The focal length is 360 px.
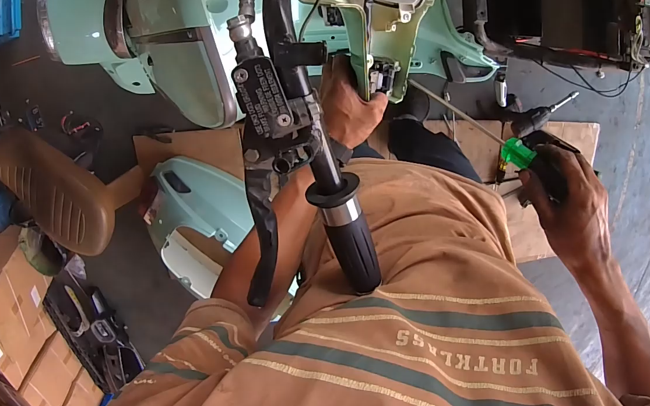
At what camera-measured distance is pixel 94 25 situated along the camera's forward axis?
16.35 inches

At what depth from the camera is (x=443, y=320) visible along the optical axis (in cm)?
28.1

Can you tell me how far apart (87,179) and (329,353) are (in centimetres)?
105.3

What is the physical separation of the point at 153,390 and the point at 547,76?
1648mm

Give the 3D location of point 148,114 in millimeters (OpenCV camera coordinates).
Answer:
(-726, -348, 1316)

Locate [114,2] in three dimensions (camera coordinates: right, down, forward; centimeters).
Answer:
(-31.0, -28.0, 39.3)

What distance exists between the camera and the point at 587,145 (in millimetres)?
1381

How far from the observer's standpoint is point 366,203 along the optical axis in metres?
0.458

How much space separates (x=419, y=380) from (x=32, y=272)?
2014mm

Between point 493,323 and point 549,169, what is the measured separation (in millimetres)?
179

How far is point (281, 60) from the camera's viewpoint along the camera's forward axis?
23.1cm

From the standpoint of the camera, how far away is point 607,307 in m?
0.275

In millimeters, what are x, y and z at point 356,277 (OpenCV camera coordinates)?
(29, 69, 325)

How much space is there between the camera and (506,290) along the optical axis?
0.281m

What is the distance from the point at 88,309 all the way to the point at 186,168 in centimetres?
127.2

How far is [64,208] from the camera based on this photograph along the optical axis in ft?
3.097

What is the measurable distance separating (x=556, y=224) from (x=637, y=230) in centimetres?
236.8

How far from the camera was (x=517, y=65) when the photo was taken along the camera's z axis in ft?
4.136
